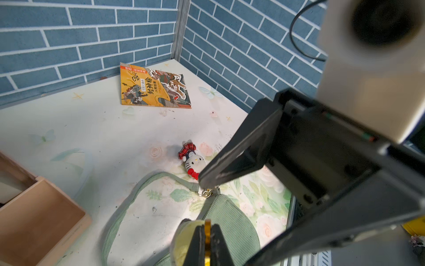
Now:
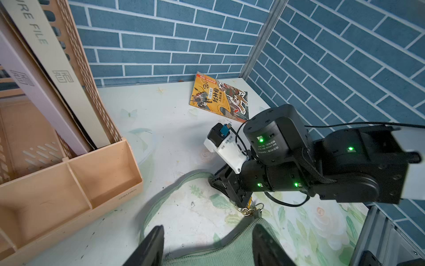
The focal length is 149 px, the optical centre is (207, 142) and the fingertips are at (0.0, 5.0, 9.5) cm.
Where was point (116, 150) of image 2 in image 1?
[35, 194]
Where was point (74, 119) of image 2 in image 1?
out of view
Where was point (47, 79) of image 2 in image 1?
out of view
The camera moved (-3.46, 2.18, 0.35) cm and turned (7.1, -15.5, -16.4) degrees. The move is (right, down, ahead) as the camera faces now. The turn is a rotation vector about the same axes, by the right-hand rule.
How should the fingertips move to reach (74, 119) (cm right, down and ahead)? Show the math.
Same point in image 1: out of view, so can't triangulate
Estimated depth ≈ 20.4 cm
Right of the camera = (x - centre x) × depth / focal length = (74 - 207) × 20.4 / 149 = -18.2 cm
Down from the camera = (y - centre y) × depth / focal length = (119 - 142) × 20.4 / 149 = -3.1 cm
Offset = (right, down, depth) - fingertips = (-18.2, -3.1, 20.4) - (0.0, 5.0, 9.5) = (-18.2, -8.1, 10.9) cm
Between the fingers? no
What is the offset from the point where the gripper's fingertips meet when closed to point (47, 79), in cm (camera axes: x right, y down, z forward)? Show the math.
Same point in image 1: out of view, so can't triangulate
Estimated depth ≈ 16.3 cm
Right of the camera ≈ -17.5 cm
Down from the camera ≈ -6.5 cm
Offset = (right, down, depth) - fingertips = (-17.5, -6.5, 16.3) - (0.0, 5.0, 9.5) = (-17.5, -11.5, 6.8) cm
Between the fingers? no
